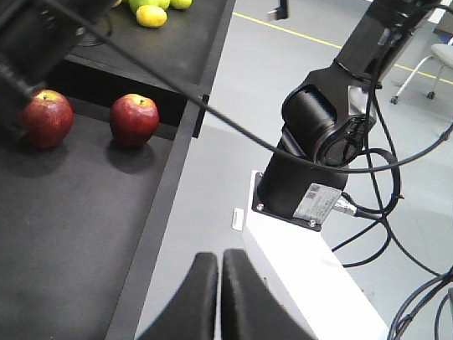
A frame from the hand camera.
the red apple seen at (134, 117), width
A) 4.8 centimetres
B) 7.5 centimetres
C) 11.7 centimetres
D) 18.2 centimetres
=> B
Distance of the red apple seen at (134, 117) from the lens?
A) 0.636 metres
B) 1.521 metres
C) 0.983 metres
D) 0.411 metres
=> A
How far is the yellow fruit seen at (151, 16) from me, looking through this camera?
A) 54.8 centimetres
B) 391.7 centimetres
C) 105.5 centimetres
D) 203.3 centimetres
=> C
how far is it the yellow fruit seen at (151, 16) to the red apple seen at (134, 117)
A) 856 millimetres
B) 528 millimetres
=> B
